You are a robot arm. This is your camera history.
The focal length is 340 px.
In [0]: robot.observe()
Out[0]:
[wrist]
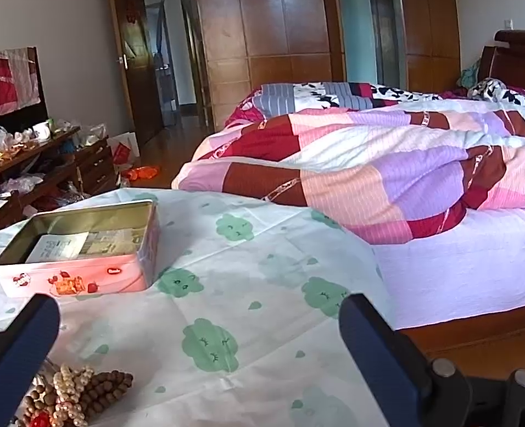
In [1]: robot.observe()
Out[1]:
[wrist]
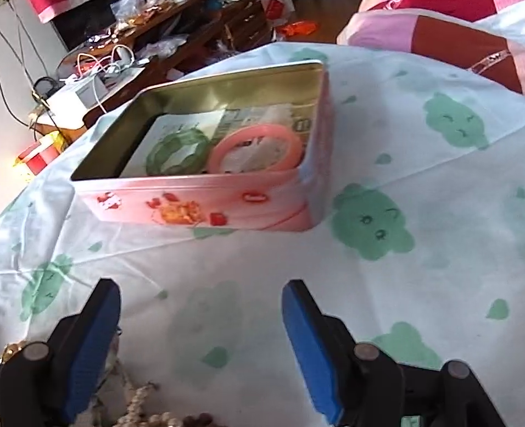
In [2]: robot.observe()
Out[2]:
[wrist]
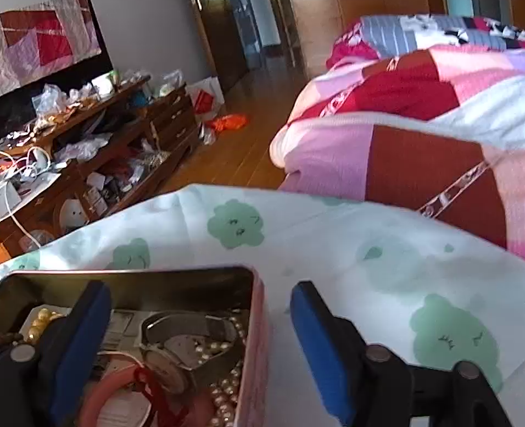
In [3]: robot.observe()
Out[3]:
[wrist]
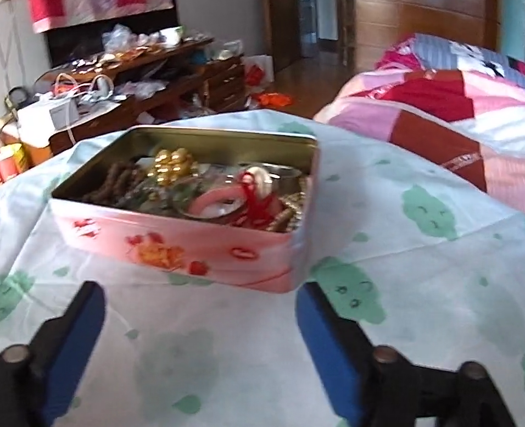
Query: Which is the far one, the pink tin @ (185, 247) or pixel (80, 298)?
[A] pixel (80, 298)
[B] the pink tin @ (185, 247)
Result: B
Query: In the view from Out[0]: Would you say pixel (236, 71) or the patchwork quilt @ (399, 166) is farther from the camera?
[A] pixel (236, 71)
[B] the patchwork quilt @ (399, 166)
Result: A
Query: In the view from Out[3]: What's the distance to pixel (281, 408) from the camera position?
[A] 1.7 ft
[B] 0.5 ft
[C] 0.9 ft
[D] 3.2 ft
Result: B
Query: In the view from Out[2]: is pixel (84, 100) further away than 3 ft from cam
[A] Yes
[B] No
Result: A
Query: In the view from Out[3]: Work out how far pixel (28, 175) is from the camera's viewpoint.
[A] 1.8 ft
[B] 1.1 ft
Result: B
